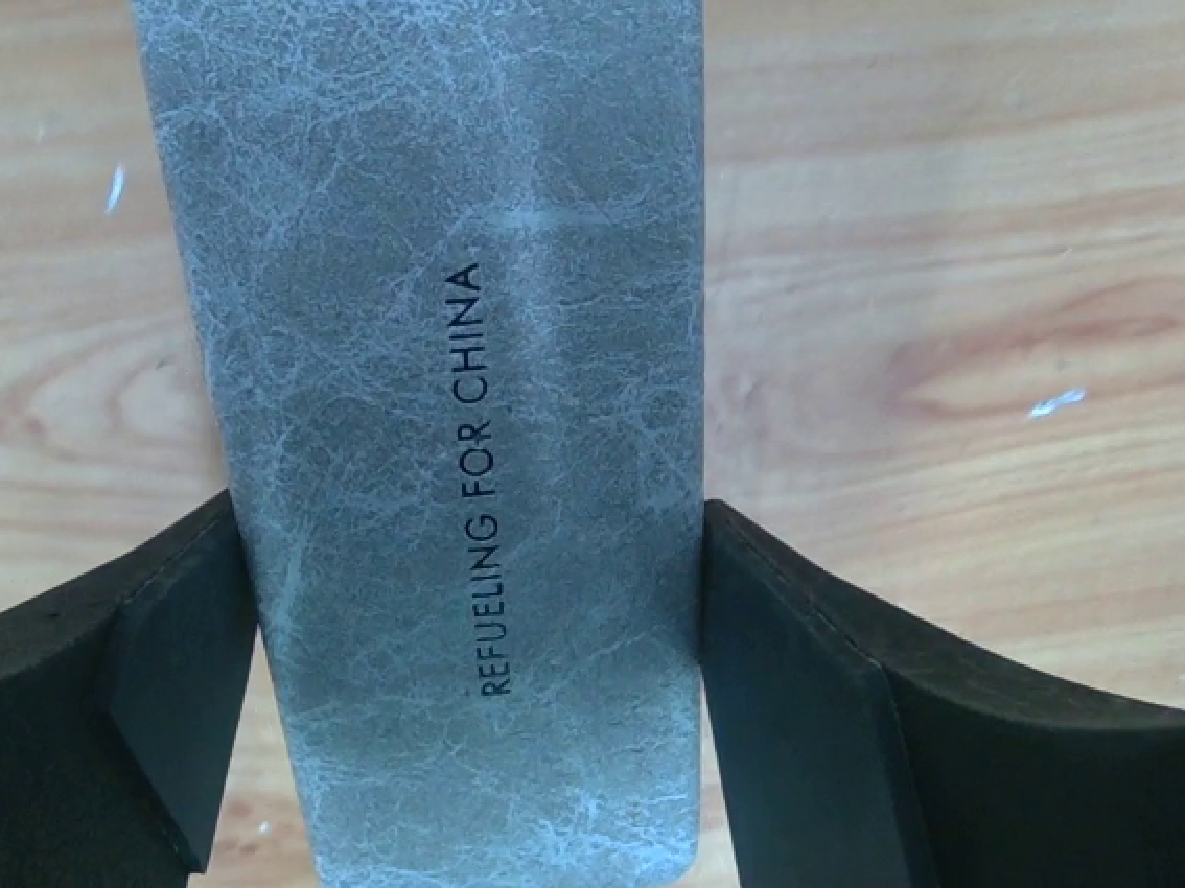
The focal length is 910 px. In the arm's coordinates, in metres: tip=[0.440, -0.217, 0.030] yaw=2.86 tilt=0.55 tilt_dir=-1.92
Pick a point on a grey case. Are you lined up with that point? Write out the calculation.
Grey case: at (419, 42)
Where the gripper would land: (484, 508)
Offset right in the picture ≈ -0.009 m
Offset up in the picture ≈ 0.070 m
Picture right, in the arm's axes = (cos(yaw), sin(yaw)) = (cos(2.86), sin(2.86)) = (-0.961, 0.278)
Picture up, in the arm's axes = (-sin(yaw), cos(yaw)) = (-0.278, -0.961)
Move = offset right * picture right + offset up * picture up = -0.009 * (-0.961, 0.278) + 0.070 * (-0.278, -0.961) = (-0.011, -0.070) m
New position = tip + move = (0.440, -0.217) + (-0.011, -0.070) = (0.429, -0.287) m
Length of the move = sqrt((-0.011)^2 + (-0.070)^2) = 0.071 m
Lined up (within 0.02 m)? 0.071 >= 0.02, so no
